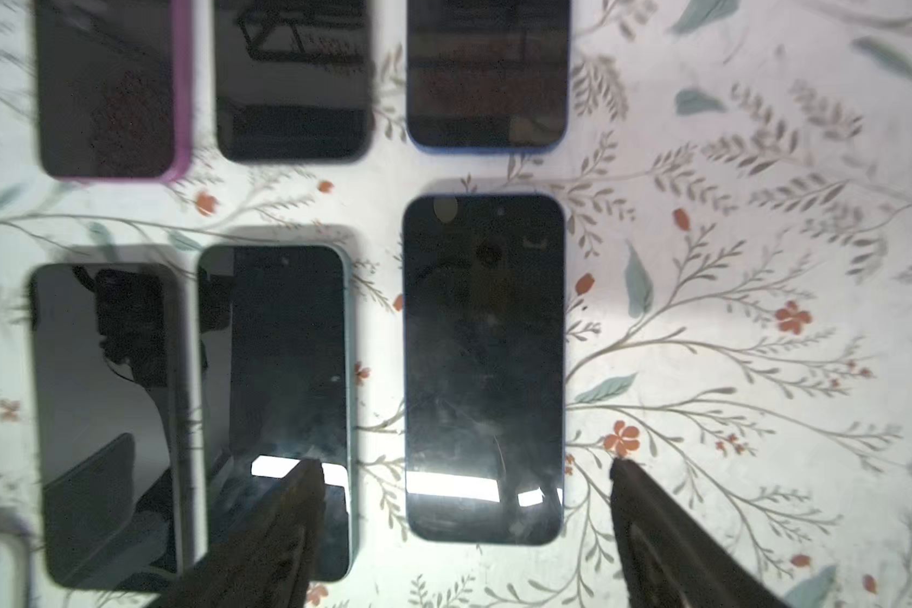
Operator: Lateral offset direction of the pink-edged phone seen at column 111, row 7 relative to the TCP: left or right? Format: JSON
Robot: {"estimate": "left"}
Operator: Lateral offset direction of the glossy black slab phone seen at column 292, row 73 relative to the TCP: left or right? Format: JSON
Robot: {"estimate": "left"}
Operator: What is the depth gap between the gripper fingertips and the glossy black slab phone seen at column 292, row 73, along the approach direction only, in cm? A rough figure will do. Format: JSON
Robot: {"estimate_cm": 12}
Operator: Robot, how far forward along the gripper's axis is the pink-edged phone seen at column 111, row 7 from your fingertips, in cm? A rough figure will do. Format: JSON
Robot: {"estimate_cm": 14}
